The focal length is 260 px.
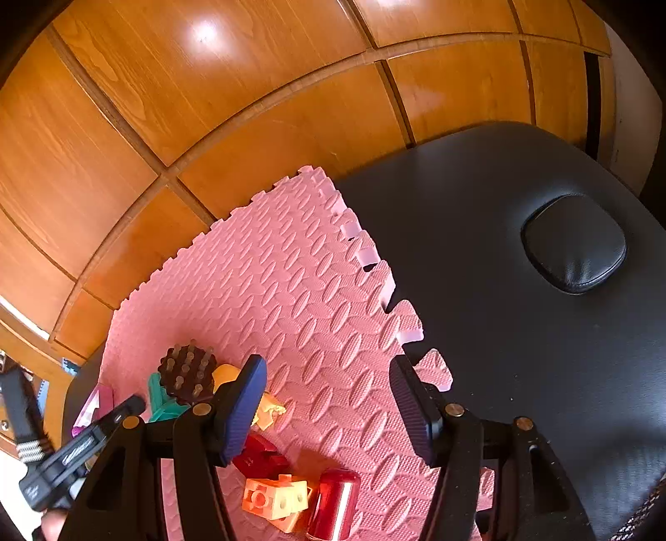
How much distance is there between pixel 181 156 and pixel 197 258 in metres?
0.174

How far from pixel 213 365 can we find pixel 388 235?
0.207m

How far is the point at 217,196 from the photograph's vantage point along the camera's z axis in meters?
0.394

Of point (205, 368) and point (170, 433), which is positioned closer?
point (170, 433)

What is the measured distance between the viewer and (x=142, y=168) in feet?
1.005

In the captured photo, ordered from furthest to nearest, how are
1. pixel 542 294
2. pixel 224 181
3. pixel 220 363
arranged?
pixel 224 181 > pixel 220 363 > pixel 542 294

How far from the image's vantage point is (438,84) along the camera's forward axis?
309 millimetres

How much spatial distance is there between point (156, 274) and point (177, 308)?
0.607ft

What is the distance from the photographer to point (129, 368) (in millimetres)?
312

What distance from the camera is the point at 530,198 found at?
21.6 centimetres

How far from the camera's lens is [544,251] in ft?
0.596

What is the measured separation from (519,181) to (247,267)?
0.363 meters

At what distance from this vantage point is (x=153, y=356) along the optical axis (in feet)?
0.977

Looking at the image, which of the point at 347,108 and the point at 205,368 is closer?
the point at 205,368

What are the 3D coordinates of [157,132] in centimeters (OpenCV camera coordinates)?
(-26.5, -24.5, 27.5)

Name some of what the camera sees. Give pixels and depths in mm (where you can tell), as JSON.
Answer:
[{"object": "round cushion", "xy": [575, 246]}, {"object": "studded ball", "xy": [187, 373], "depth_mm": 189}, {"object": "red brick", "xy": [260, 456], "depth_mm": 151}, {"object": "orange brick", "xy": [277, 500], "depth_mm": 95}, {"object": "red cylinder", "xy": [335, 502], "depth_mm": 109}, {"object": "black padded table", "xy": [500, 291], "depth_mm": 181}]

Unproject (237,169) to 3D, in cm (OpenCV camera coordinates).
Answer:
(-14.8, -19.9, 36.9)

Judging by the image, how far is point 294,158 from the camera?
382mm
